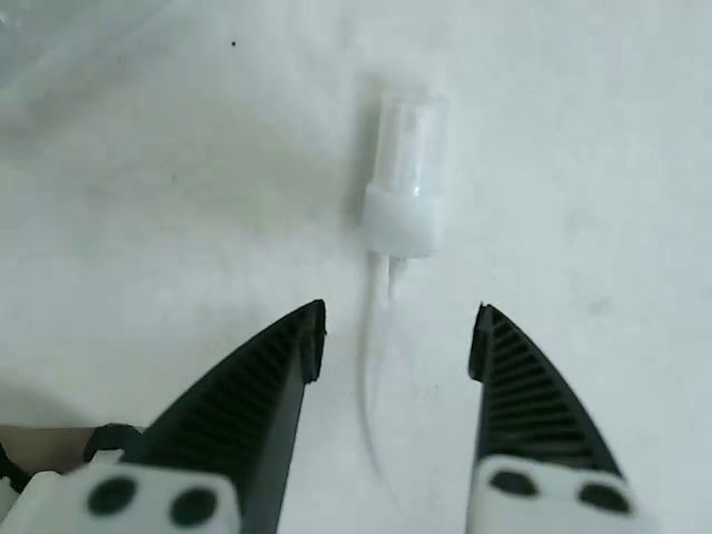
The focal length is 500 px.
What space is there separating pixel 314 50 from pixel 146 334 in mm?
108

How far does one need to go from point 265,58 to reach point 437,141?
54 millimetres

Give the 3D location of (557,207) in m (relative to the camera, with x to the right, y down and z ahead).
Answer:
(0.060, -0.019, 0.157)

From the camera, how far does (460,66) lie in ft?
0.464

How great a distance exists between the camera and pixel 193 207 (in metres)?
0.156

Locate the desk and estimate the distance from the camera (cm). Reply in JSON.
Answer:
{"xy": [577, 134], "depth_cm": 14.8}

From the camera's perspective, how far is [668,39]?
13.8cm

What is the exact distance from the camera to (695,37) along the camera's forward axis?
13.8 centimetres

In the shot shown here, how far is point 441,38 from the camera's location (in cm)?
13.9

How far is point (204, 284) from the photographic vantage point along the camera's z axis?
0.543 ft

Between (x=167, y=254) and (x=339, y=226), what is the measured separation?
56mm

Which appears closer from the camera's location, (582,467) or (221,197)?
(582,467)

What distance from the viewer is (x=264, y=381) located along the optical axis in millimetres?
105

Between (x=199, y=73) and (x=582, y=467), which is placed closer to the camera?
(x=582, y=467)

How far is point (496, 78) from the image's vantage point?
0.468 ft

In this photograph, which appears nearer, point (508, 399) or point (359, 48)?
point (508, 399)

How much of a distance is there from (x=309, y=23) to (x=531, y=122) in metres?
0.069

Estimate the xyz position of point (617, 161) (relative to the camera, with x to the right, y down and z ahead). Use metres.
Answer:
(0.076, -0.032, 0.151)
